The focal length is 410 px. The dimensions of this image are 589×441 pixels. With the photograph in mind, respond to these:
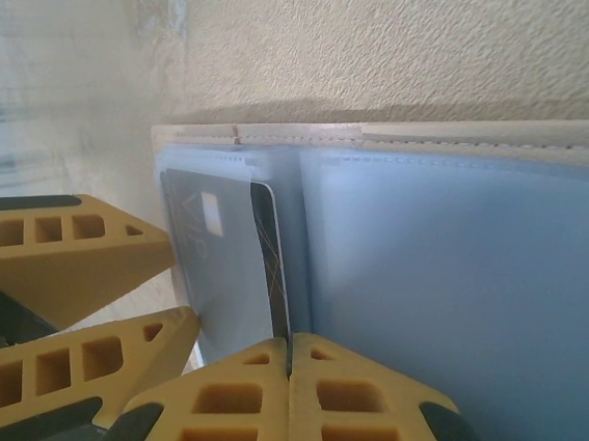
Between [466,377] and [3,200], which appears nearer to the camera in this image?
[466,377]

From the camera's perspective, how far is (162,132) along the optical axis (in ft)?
0.50

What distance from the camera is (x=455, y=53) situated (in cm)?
6.3

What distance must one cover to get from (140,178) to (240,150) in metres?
0.10

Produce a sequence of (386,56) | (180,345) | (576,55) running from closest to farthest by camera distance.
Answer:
(576,55) → (386,56) → (180,345)

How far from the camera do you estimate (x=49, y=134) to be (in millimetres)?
323

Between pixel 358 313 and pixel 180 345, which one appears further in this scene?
pixel 180 345

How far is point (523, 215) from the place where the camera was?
0.06 meters

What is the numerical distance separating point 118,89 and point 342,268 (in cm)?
14.4

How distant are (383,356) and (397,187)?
37mm

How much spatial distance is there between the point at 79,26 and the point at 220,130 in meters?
0.14

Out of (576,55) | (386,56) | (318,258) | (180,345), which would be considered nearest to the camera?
(576,55)

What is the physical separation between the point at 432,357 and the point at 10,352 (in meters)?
0.10

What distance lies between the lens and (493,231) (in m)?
0.06

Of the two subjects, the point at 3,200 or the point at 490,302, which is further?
the point at 3,200

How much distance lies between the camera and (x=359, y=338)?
91mm

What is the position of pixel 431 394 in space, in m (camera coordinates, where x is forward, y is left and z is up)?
(0.067, -0.022, -0.028)

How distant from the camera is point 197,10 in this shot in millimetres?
116

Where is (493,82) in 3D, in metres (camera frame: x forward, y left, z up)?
(0.060, -0.030, 0.020)

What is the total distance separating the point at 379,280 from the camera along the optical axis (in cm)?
8.3

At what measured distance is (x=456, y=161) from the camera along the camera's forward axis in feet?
0.22

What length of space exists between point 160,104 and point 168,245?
0.05 meters

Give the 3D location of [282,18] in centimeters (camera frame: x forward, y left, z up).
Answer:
(9.0, 0.3, 4.6)
